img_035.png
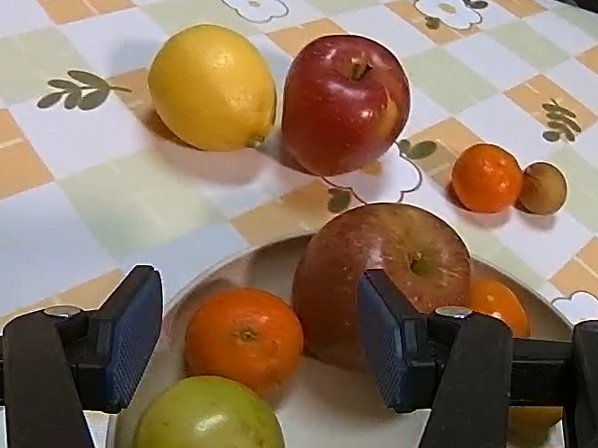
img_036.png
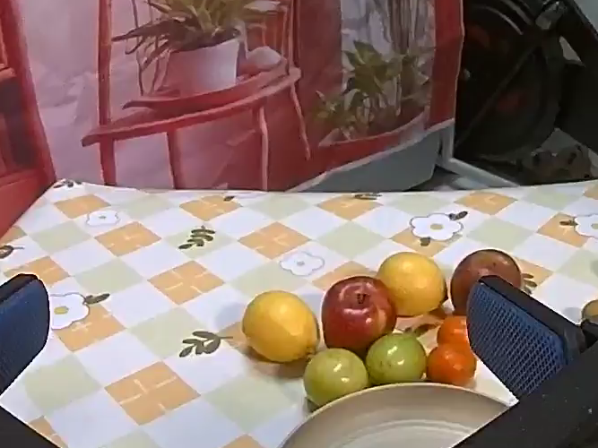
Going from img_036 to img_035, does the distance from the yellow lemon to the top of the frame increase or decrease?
Decrease
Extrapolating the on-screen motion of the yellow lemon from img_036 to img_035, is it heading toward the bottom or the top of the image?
The top
